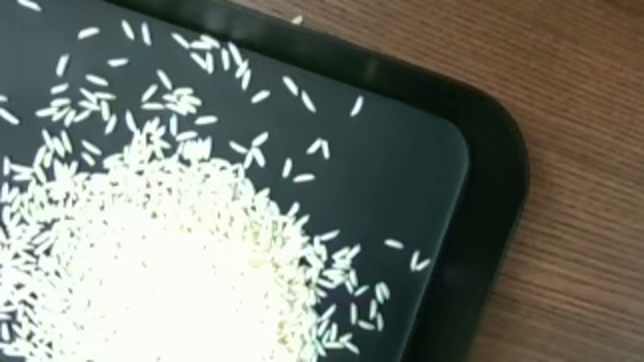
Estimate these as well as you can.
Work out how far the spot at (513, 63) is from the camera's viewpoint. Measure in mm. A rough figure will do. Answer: 207 mm
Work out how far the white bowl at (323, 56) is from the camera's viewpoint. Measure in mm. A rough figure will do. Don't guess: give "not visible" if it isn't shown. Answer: not visible
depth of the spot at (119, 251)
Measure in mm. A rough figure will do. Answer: 221 mm
